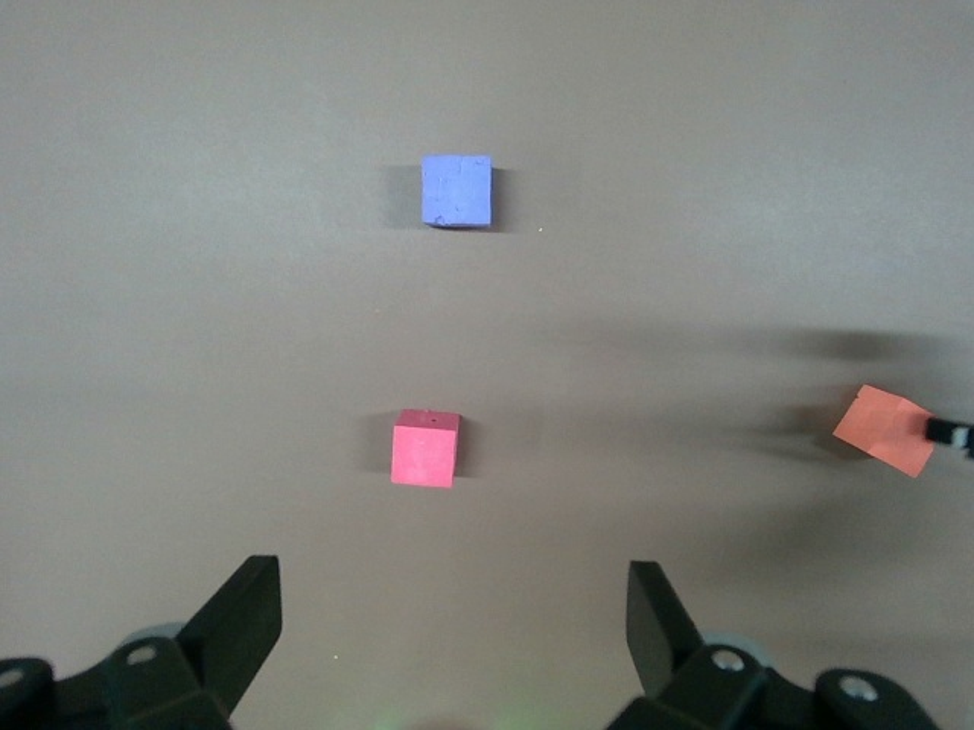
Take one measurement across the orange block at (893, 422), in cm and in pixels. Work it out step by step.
Real size: about 6.3 cm
Opposite edges: (875, 457), (905, 399)
Apparent size = sqrt((905 - 875)^2 + (457 - 399)^2) = 65 px
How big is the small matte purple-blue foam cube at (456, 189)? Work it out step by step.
Real size: about 6.2 cm
Opposite edges: (456, 155), (456, 227)
Apparent size = 227 - 155 = 72 px
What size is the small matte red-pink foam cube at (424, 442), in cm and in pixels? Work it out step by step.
Real size: about 7.4 cm
Opposite edges: (421, 486), (427, 411)
Apparent size = sqrt((427 - 421)^2 + (486 - 411)^2) = 75 px
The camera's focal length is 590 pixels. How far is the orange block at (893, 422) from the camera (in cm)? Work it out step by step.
Distance from the camera = focal length * real size / apparent size = 590 * 6.3 / 65 = 57.2 cm
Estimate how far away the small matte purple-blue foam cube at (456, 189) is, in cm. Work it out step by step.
Distance from the camera = focal length * real size / apparent size = 590 * 6.2 / 72 = 50.8 cm
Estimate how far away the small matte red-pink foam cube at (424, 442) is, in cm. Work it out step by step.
Distance from the camera = focal length * real size / apparent size = 590 * 7.4 / 75 = 58.2 cm
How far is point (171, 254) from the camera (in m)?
0.587
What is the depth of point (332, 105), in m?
0.562
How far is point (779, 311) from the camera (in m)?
0.604
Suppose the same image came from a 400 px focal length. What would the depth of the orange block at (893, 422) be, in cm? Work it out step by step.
Distance from the camera = focal length * real size / apparent size = 400 * 6.3 / 65 = 38.8 cm
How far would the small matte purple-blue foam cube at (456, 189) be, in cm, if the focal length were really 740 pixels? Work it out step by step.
Distance from the camera = focal length * real size / apparent size = 740 * 6.2 / 72 = 63.7 cm
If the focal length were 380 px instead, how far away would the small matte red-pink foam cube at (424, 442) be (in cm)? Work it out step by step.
Distance from the camera = focal length * real size / apparent size = 380 * 7.4 / 75 = 37.5 cm
